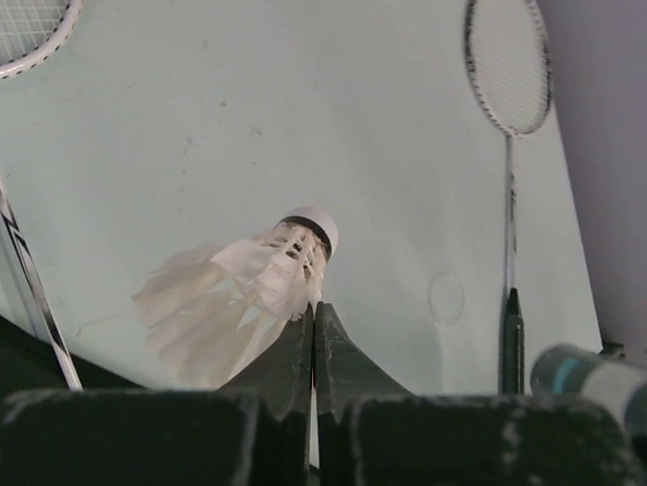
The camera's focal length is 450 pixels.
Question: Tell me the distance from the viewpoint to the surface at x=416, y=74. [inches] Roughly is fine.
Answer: ~21 inches

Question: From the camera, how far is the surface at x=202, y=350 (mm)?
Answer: ~145 millimetres

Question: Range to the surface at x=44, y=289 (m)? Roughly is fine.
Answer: ~0.30 metres

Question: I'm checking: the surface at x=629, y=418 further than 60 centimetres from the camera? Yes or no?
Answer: No

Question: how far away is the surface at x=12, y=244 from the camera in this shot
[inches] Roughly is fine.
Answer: ~11 inches

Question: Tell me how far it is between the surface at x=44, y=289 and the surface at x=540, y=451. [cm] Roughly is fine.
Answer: ~33 centimetres

